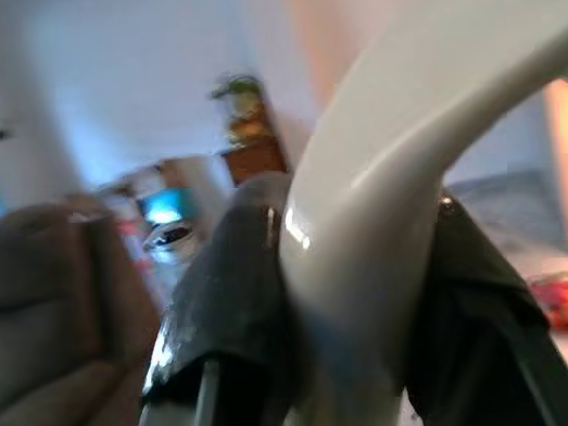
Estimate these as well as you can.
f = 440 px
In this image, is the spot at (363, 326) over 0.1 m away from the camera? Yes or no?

no

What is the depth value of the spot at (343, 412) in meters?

From where the picture was taken, the spot at (343, 412) is about 0.068 m away.

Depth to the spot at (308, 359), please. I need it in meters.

Relative to the camera, the spot at (308, 359) sits at a depth of 0.063 m.

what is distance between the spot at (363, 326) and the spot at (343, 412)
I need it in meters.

The 3D distance between the spot at (363, 326) and the spot at (343, 412) comes to 0.016 m.

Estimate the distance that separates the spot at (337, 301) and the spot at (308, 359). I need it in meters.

The segment joining the spot at (337, 301) and the spot at (308, 359) has a length of 0.011 m.

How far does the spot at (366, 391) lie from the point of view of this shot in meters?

The z-distance from the camera to the spot at (366, 391) is 0.066 m.

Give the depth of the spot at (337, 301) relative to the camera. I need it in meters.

In this image, the depth of the spot at (337, 301) is roughly 0.059 m.

